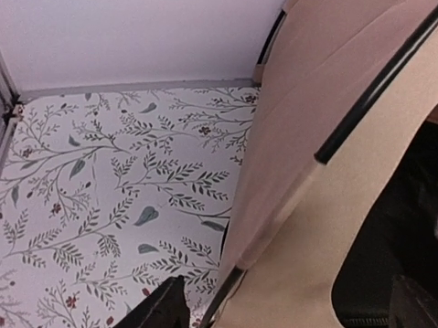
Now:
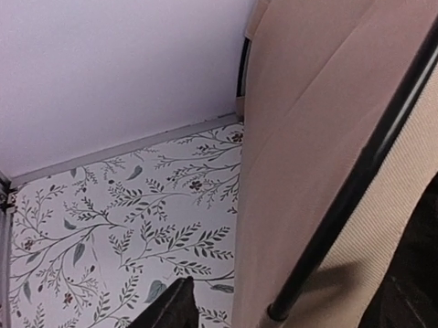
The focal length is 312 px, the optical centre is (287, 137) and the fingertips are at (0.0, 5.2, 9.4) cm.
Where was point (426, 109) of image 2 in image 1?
[434, 48]
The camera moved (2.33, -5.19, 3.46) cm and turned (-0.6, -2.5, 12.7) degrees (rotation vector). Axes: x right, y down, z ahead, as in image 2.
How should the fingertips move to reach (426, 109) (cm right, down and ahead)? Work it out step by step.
Same point in image 1: (434, 48)
Lens distortion: too large to triangulate
Depth by eye: about 9.2 cm
Right of the camera: about 4.4 cm
Down from the camera: about -0.9 cm
Offset = (right, down, depth) - fingertips = (4.4, -0.9, 9.2) - (0.0, 5.2, 9.4) = (4.4, -6.1, -0.2) cm
Between the fingers? no
